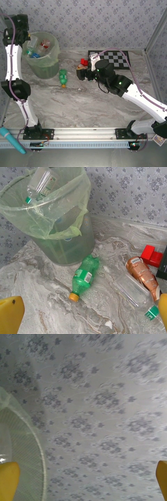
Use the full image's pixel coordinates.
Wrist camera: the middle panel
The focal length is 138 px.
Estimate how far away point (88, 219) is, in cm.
45.9
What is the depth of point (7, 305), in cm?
7.8
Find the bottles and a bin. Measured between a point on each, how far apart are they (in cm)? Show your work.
Bottles: pixel (84, 277), depth ≈ 42.4 cm
Bin: pixel (68, 242), depth ≈ 43.3 cm
Gap across the image ≈ 11.8 cm
Depth gap = 43.3 - 42.4 = 0.9 cm
Straight-line distance = √(gap across the image² + depth gap²) = √(11.8² + 0.9²) = 11.8 cm
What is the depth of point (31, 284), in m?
0.521
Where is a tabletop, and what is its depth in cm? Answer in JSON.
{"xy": [43, 306], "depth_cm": 45.3}
